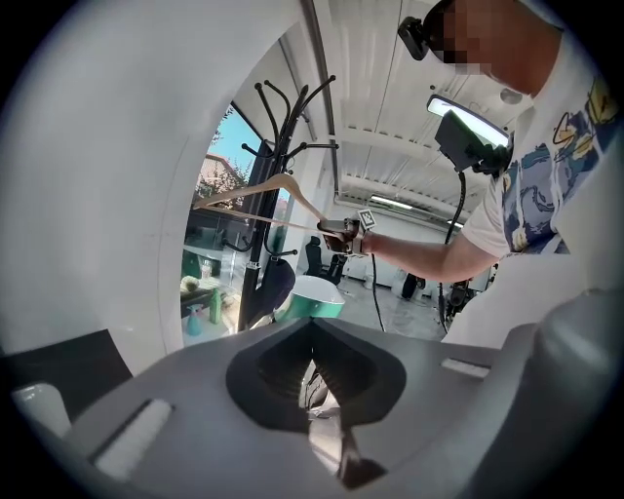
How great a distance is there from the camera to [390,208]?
12.409 feet

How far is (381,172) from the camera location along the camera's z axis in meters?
2.687

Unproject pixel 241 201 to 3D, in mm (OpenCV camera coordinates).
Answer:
(-560, -362, 1071)

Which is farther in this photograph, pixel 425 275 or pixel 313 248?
pixel 313 248

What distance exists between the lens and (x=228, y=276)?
124.0 cm

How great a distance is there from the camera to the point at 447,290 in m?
3.004

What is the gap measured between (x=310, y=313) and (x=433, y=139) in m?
2.604

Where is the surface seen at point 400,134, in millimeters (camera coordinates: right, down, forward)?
(1219, -1572, 1567)

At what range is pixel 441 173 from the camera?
193.9 centimetres

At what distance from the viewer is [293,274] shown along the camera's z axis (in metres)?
0.506

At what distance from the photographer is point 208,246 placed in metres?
0.919

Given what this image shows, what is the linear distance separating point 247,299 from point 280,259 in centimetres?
18.4

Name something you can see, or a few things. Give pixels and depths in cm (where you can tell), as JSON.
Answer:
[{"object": "rack", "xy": [261, 235], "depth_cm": 46.5}, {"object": "hanger", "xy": [262, 187]}]

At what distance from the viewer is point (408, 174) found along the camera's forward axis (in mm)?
2422

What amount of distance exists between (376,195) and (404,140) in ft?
6.060

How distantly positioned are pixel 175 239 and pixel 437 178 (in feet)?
11.535

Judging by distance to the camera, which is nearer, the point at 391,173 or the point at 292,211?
the point at 292,211

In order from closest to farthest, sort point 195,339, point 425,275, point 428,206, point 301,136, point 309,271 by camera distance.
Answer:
point 425,275
point 195,339
point 301,136
point 309,271
point 428,206
